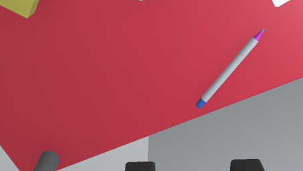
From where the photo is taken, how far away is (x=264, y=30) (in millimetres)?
370

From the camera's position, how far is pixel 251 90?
0.397 metres

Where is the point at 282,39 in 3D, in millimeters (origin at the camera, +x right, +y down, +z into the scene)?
(133, -46, 373)

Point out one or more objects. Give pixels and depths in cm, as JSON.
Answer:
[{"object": "pen", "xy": [229, 69], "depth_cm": 37.9}, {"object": "cylinder", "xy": [44, 169], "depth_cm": 39.9}]

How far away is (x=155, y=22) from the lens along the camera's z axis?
0.368 meters

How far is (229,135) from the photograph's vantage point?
0.980m

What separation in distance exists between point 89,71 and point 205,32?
5.02 inches

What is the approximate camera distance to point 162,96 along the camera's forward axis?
15.79 inches

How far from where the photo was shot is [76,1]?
36.1 centimetres

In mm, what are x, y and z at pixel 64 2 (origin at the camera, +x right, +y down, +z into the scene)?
(-84, -80, 361)

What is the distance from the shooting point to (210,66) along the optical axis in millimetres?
386

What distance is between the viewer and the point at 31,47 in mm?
380
